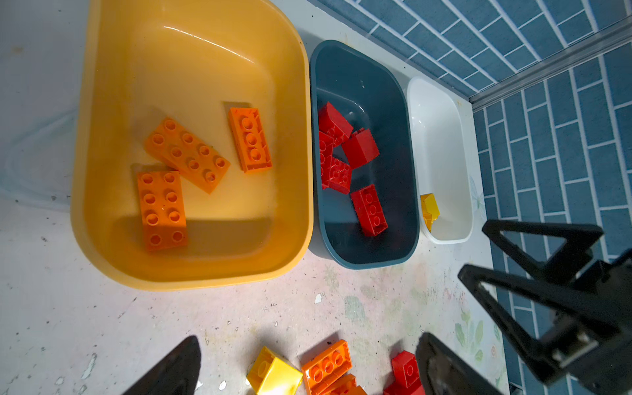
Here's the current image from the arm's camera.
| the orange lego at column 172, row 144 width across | 3 centimetres |
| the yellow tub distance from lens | 22 centimetres |
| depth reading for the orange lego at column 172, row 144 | 19 centimetres |
